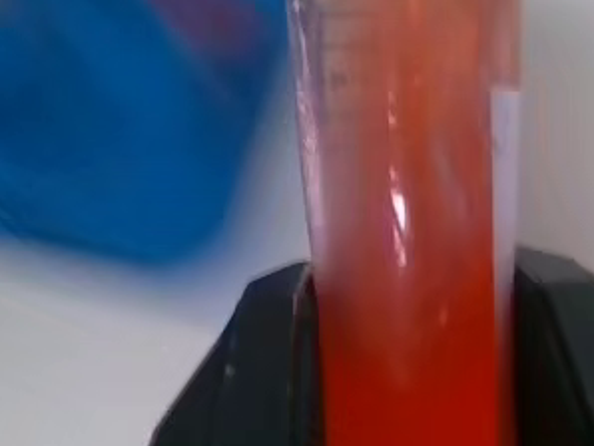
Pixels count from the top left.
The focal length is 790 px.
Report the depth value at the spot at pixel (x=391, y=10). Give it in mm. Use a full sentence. Measured from the camera, the spot at pixel (x=391, y=10) is 77 mm away.
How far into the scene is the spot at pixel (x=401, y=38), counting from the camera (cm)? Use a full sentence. The spot at pixel (x=401, y=38) sits 7.7 cm from the camera.
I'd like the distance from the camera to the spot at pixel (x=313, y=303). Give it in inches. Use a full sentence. The spot at pixel (x=313, y=303) has a depth from the camera of 3.5 in.
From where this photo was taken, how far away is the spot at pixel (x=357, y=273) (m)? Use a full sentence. The depth of the spot at pixel (x=357, y=273) is 0.083 m.
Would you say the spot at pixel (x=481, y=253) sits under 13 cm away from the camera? Yes.
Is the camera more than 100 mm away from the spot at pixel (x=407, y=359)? No.
